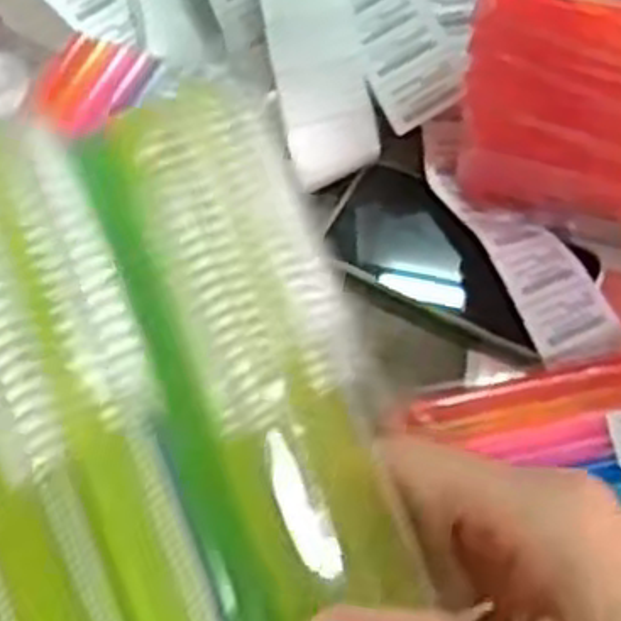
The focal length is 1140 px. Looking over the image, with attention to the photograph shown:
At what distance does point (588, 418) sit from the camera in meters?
0.602

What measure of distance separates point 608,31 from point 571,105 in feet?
0.228

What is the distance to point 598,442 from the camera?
598 millimetres

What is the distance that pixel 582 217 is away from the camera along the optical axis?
661 mm

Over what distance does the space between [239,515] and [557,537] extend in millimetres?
70

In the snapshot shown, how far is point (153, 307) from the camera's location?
250mm

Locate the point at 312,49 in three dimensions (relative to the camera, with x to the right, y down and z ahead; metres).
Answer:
(0.001, -0.150, 0.647)

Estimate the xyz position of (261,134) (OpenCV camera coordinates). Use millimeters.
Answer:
(-11, -40, 259)

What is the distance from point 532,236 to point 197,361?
439 millimetres

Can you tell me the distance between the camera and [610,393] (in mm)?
607

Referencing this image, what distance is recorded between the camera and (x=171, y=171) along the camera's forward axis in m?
0.249

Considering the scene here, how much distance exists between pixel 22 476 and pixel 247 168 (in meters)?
0.081

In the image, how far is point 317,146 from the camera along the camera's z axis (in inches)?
25.89

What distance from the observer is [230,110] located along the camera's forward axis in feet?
0.847

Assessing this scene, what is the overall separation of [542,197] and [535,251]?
0.031 metres

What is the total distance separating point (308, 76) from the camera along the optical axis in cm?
64.5

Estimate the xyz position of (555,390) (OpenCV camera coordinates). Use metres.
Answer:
(0.132, 0.042, 0.612)
